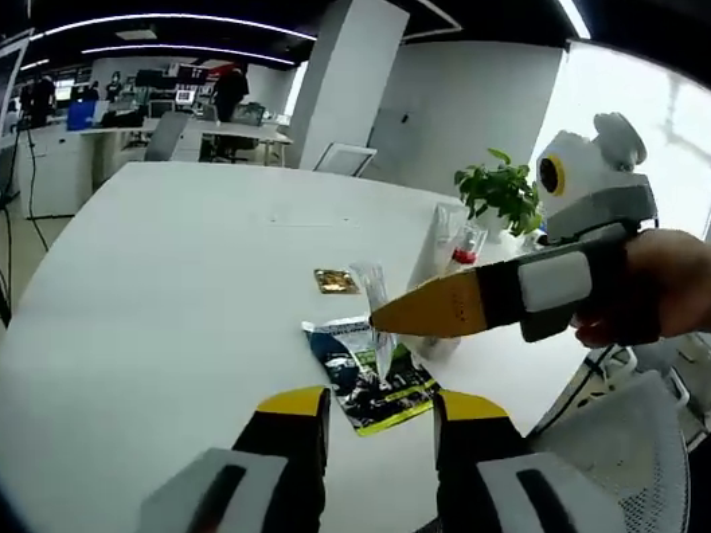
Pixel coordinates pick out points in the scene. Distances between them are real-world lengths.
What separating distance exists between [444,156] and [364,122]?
96.6 cm

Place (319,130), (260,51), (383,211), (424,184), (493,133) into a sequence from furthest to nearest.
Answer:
(260,51)
(424,184)
(319,130)
(493,133)
(383,211)

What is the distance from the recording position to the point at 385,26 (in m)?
2.260

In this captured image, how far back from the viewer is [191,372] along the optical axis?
23.7 cm

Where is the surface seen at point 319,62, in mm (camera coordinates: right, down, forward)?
(-442, -2174, 2459)

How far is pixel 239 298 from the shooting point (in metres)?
0.359

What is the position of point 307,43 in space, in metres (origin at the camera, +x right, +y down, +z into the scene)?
(-1.097, -4.465, 4.375)

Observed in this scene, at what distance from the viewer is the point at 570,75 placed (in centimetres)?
161.0

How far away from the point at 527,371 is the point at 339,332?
0.968 feet

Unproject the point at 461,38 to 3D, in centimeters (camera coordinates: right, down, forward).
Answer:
(123.6, -285.4, 249.7)

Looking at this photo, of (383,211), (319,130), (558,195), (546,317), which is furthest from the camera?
(319,130)

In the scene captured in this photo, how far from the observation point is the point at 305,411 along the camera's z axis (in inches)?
3.58

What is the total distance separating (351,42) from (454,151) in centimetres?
164.0

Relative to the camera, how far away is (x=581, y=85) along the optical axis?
1.551m

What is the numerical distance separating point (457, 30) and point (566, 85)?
157.5 centimetres

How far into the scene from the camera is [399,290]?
0.491 meters

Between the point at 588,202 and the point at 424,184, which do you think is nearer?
the point at 588,202

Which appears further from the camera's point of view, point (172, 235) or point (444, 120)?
point (444, 120)

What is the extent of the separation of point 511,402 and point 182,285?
18.45 inches

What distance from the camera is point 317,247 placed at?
1.812ft

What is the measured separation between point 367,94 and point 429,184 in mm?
1250

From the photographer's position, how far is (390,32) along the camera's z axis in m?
2.332

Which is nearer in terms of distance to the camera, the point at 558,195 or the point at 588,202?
the point at 588,202
